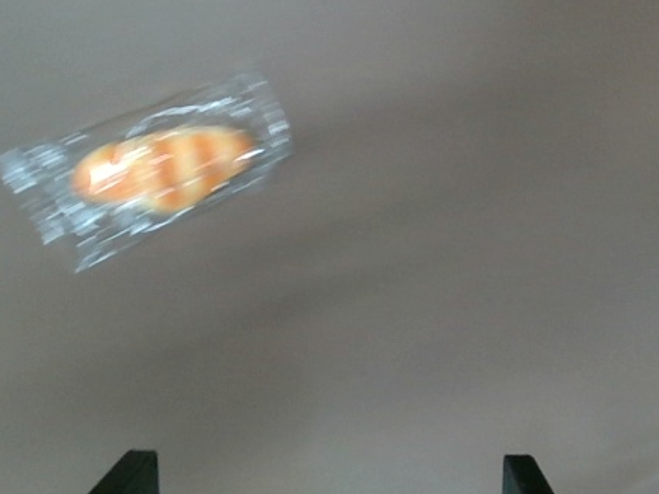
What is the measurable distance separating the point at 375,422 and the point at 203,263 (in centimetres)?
24.2

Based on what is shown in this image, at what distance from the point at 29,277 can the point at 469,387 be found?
42.3 centimetres

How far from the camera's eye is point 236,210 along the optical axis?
50.2 cm

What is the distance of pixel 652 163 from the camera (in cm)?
54.0

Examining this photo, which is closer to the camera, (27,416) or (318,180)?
(318,180)

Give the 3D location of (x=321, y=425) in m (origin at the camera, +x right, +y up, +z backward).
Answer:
(-0.008, -0.179, -0.592)

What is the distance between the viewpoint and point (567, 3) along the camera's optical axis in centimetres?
47.8

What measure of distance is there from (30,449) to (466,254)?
44.2cm

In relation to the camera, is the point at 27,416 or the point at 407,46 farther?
the point at 27,416

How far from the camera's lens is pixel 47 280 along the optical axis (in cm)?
50.3

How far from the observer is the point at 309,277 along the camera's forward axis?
1.751ft

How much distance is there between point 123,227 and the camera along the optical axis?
48.8cm

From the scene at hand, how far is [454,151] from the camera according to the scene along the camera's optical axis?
511 millimetres

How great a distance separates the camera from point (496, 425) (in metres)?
0.624

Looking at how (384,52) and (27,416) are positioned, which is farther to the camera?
(27,416)

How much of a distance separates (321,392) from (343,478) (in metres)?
0.113

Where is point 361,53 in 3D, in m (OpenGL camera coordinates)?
(0.027, 0.156, -0.471)

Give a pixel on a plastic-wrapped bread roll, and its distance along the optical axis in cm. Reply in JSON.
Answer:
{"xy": [154, 168], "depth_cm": 47.1}
